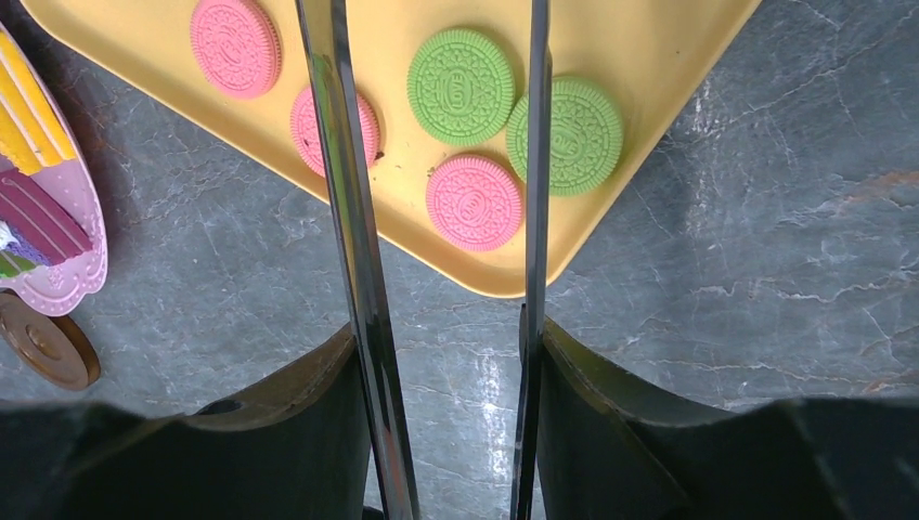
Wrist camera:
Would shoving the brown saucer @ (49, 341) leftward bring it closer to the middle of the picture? no
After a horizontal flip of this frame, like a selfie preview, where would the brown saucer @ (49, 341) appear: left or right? right
